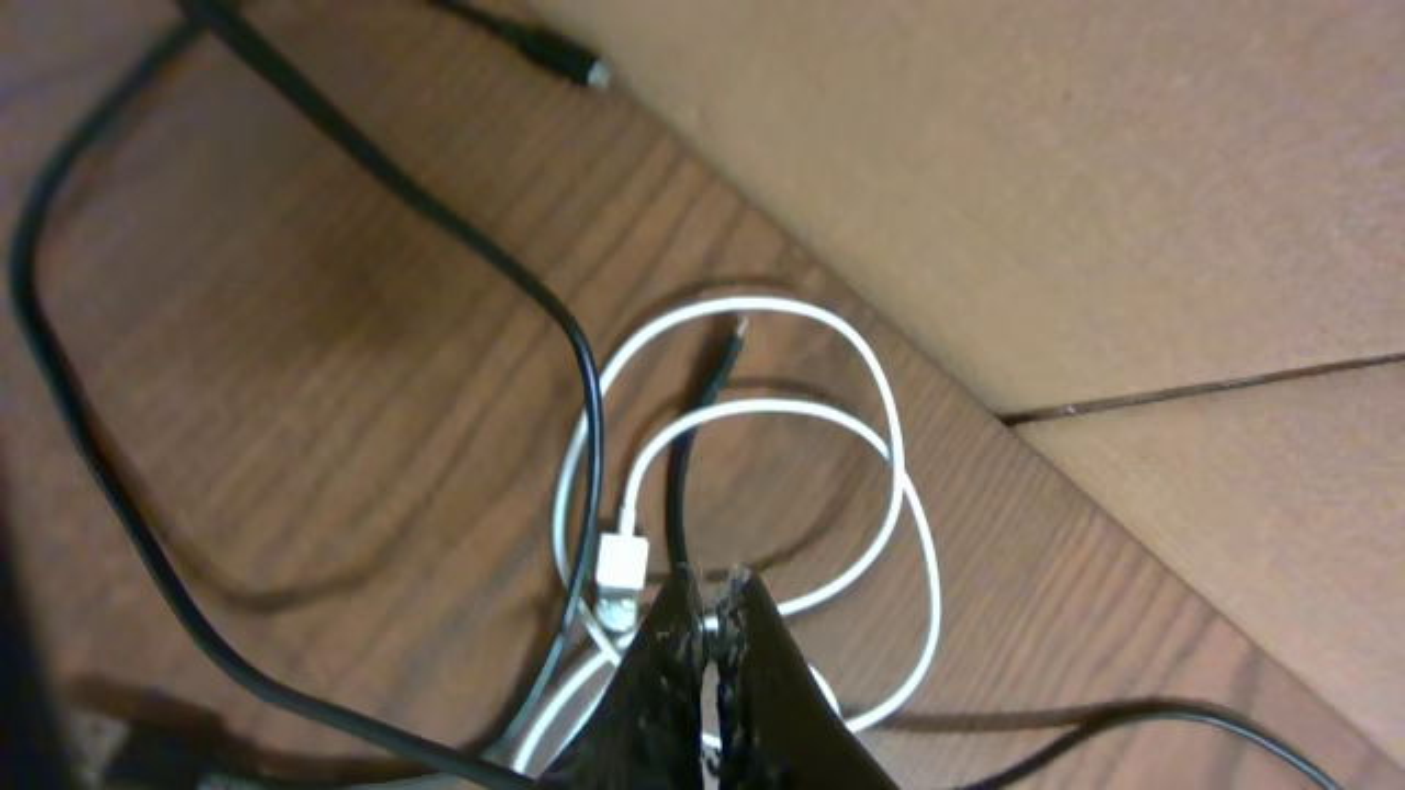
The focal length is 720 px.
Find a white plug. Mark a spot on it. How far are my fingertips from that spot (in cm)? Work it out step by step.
Where the fingertips would meet: pixel (694, 653), depth ≈ 9.5 cm
White plug: pixel (622, 562), depth ≈ 20.7 cm
Forward = object depth − fingertip depth = 20.7 − 9.5 = 11.2 cm
Right of the fingertips ≈ -2.1 cm
Down from the fingertips ≈ 1.5 cm
Straight-line distance = √(forward² + right² + down²) = √(11.2² + (-2.1)² + 1.5²) = 11.5 cm
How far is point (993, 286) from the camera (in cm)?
19.8
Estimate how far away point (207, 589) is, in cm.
18.3
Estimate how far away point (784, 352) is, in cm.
23.3
